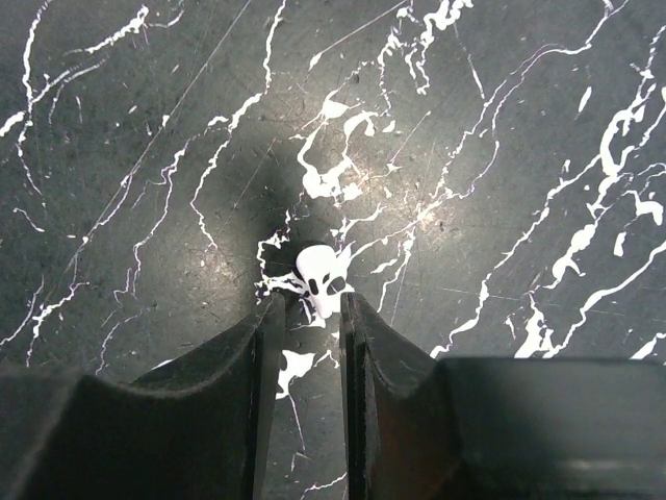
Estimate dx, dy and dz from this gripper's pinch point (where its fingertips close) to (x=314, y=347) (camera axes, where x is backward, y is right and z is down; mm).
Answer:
(-38, -1, 26)

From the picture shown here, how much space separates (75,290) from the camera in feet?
0.561

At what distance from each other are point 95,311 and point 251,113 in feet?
0.351

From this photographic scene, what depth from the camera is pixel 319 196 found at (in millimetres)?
172

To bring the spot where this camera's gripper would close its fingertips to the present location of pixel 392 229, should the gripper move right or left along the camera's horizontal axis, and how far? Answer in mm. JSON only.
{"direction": "right", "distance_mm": 34}

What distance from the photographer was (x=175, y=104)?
15.9cm

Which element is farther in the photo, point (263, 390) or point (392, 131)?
point (392, 131)

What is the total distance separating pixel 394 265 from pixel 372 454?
122 millimetres

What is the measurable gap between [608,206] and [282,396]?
17.4 cm

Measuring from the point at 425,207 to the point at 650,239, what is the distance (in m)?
0.112

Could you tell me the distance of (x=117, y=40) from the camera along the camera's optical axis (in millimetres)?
152

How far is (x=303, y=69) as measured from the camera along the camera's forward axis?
0.526 feet

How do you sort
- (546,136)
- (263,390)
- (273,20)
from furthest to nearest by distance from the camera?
(546,136)
(273,20)
(263,390)

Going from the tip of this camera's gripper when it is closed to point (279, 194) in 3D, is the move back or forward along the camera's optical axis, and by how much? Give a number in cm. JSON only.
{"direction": "forward", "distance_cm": 2.1}

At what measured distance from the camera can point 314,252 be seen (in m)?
0.173

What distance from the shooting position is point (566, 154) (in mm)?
178

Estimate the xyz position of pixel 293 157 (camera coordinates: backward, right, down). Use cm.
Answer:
(-16.8, -1.6, -3.9)

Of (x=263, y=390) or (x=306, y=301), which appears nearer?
(x=263, y=390)

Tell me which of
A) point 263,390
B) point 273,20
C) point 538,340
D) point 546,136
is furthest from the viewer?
point 538,340

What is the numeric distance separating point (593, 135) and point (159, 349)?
213mm

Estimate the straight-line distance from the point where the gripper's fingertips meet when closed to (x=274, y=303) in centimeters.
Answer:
2.2

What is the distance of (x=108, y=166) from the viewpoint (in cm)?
16.1

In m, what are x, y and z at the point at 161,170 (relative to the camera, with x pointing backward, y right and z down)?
(-0.164, -0.069, -0.034)

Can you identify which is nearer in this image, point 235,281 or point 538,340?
point 235,281

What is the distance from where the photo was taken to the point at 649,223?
189 millimetres

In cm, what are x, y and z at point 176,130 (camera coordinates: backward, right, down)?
(-16.1, -6.2, -4.9)

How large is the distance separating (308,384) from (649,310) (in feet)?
0.561
